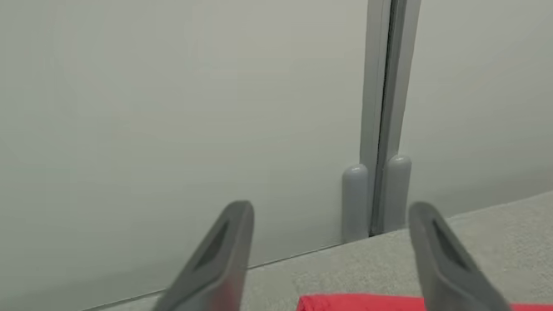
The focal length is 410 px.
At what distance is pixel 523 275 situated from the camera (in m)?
0.268

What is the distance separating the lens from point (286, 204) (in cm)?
59.9

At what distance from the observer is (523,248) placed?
29.5 cm

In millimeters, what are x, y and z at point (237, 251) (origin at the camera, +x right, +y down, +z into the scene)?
(-8, 22, 92)

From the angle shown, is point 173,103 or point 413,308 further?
point 173,103

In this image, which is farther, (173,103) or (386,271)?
(173,103)

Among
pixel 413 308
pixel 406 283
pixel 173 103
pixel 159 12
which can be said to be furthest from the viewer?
pixel 173 103

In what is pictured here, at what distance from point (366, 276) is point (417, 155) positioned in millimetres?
350

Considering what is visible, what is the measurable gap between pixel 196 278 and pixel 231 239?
0.013m

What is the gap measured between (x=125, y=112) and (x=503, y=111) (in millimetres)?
511

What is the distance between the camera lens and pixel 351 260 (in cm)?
30.8

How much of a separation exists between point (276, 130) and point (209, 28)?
0.471ft

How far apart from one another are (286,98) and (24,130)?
11.37 inches

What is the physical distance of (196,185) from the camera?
55.7 centimetres

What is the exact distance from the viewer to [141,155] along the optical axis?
522 mm

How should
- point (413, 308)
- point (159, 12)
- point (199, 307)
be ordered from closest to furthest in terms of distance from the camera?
point (199, 307), point (413, 308), point (159, 12)

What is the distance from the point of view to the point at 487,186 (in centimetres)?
65.1

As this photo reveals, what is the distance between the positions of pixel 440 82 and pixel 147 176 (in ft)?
1.311

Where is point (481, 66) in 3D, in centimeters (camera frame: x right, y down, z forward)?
(27.7, -12.2, 52.3)

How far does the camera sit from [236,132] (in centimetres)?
52.2

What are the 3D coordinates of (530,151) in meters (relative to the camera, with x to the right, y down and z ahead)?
(0.419, -0.008, 0.619)

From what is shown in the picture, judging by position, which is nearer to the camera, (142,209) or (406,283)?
(406,283)

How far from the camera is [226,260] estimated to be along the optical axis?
0.086m
